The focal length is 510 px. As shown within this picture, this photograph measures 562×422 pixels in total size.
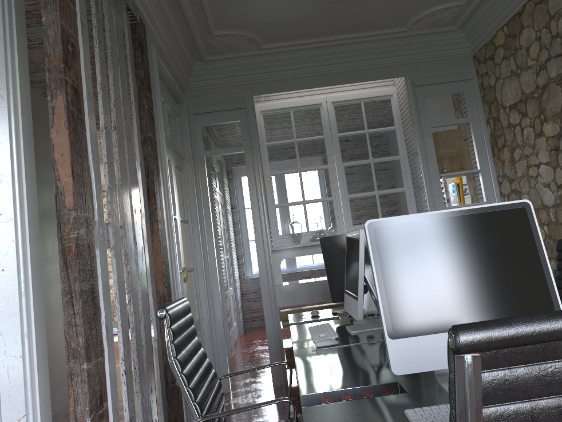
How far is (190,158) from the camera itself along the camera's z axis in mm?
4600

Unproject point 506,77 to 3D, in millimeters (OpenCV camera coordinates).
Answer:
(1914, -1130, 4242)

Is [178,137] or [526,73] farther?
[178,137]

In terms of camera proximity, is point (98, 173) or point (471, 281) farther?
point (98, 173)

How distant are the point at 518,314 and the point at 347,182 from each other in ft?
12.3

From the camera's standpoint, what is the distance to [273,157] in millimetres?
5107

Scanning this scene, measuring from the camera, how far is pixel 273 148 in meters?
5.12

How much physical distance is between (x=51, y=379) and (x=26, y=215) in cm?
309

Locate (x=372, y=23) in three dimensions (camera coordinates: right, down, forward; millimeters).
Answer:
(796, -1624, 4303)

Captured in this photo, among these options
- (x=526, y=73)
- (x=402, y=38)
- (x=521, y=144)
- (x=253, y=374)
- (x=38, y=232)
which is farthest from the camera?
(x=253, y=374)

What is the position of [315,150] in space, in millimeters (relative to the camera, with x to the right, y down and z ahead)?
(351, -616, 5115)

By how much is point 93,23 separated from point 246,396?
10.5 feet

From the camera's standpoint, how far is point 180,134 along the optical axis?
4.56m

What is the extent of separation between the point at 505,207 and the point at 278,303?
3.37 m

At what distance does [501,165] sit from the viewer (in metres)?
4.59

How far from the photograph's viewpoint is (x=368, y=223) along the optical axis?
144 centimetres

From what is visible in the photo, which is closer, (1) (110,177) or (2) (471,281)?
(2) (471,281)

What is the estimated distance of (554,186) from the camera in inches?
150

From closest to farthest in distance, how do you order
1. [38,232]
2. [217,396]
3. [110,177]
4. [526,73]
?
[217,396] < [38,232] < [110,177] < [526,73]

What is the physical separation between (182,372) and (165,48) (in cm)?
276

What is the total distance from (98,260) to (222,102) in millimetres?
2944

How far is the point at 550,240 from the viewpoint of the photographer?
398cm

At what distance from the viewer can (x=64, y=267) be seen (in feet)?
5.86
